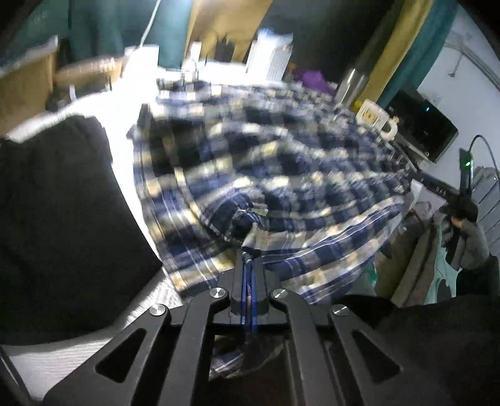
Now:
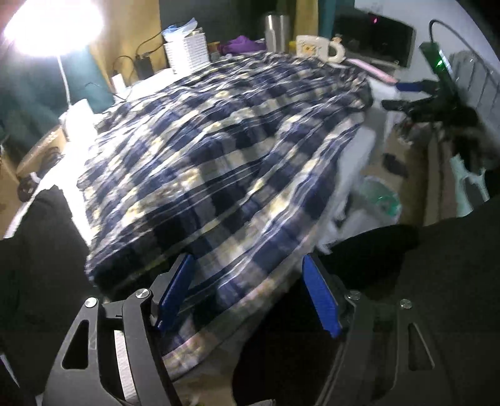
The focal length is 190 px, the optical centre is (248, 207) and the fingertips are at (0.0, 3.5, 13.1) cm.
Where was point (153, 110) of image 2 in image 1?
[226, 101]
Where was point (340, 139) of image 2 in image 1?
[383, 211]
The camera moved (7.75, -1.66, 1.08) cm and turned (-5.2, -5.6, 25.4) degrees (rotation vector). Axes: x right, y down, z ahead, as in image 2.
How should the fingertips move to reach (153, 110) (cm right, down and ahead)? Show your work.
In image 1: (226, 101)
Lens distortion: too large to triangulate
Depth by eye: about 24.5 cm
Right of the camera: about -15.0 cm
Down from the camera: about -15.4 cm
Offset = (right, down, depth) - fingertips = (-15.0, -15.4, 24.5) - (0.0, 3.5, 13.1) = (-15.0, -18.9, 11.4) cm
Would the fingertips close on that exact spot? no
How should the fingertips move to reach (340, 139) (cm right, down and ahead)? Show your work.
In image 1: (383, 211)
Lens distortion: too large to triangulate
Depth by eye: about 15.7 cm
Right of the camera: about 8.8 cm
Down from the camera: about -6.5 cm
Offset = (right, down, depth) - fingertips = (8.8, -6.5, 15.7) - (0.0, 3.5, 13.1) = (8.8, -10.0, 2.6) cm
Would the fingertips close on that exact spot? no
